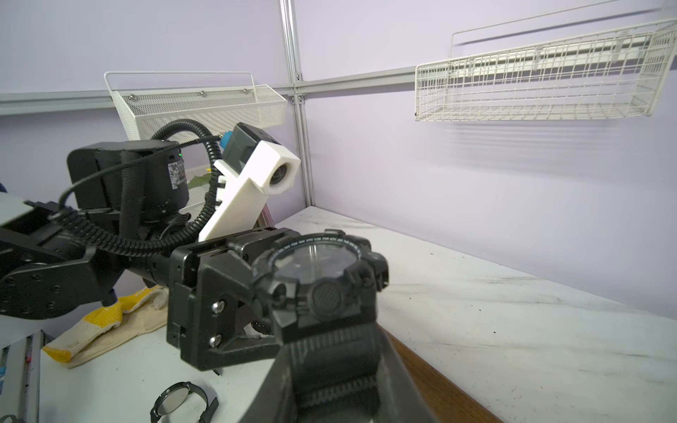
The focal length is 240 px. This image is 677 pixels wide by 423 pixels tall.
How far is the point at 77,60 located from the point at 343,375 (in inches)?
25.97

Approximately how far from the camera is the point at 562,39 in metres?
0.337

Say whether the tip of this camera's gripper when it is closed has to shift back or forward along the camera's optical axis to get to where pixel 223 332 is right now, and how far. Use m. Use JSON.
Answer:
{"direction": "forward", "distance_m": 0.051}

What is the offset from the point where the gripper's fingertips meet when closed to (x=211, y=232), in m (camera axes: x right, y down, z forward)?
(-0.090, -0.034, 0.076)

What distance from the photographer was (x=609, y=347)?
0.355 m

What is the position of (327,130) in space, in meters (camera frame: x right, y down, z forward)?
(-0.022, -0.234, 0.785)

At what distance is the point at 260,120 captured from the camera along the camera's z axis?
590 millimetres

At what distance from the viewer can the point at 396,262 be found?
1.873ft

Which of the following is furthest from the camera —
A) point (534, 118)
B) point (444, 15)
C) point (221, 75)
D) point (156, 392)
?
point (221, 75)

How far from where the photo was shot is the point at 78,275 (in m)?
0.176

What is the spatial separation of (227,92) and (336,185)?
1.361 ft

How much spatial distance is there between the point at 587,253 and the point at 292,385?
61.6 cm

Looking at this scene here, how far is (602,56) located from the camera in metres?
0.343

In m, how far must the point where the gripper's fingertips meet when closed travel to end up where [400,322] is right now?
0.378

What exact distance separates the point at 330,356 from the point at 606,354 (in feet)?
1.678

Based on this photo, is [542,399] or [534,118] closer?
[542,399]

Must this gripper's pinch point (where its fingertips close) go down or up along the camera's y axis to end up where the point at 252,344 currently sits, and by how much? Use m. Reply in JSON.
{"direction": "down", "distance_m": 0.026}

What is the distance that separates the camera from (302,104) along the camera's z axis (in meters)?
0.811

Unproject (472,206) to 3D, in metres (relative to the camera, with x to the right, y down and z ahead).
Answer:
(0.324, 0.000, 0.557)

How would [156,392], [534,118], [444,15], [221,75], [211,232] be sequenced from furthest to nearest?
[221,75], [444,15], [534,118], [156,392], [211,232]

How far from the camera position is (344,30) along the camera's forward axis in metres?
0.623

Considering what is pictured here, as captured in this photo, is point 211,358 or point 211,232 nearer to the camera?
point 211,358

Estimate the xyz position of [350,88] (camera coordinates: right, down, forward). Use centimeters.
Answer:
(4.4, -30.1, 64.8)

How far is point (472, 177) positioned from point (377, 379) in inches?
22.00

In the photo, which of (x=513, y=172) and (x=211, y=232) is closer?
(x=211, y=232)

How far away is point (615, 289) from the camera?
43.5 cm

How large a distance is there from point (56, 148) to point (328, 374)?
0.638 m
